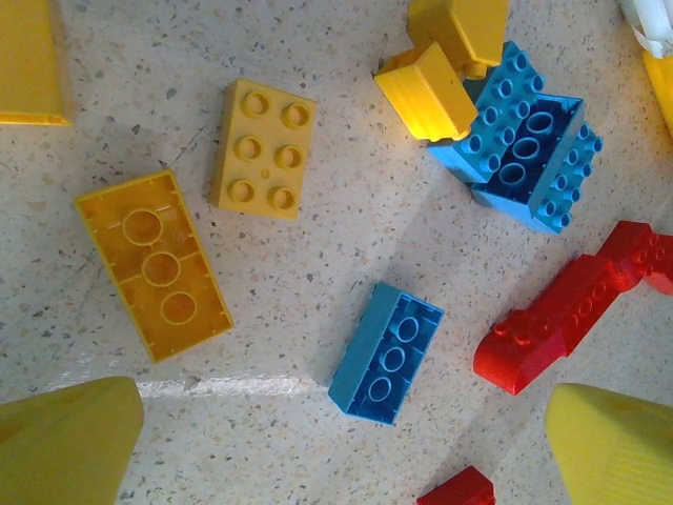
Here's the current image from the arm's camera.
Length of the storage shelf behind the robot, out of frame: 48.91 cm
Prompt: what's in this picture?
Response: Yellow, blue and red toy building bricks are scattered on a pale speckled surface, with two yellow gripper fingertips at the bottom corners.

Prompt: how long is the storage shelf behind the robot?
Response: The storage shelf is 48.91 cm long.

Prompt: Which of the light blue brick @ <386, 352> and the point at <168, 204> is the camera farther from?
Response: light blue brick @ <386, 352>

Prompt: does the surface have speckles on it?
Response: Yes, it's pale with small dark speckles.

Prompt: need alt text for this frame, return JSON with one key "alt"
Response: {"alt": "Wrist camera view of colorful toy bricks on a speckled surface"}

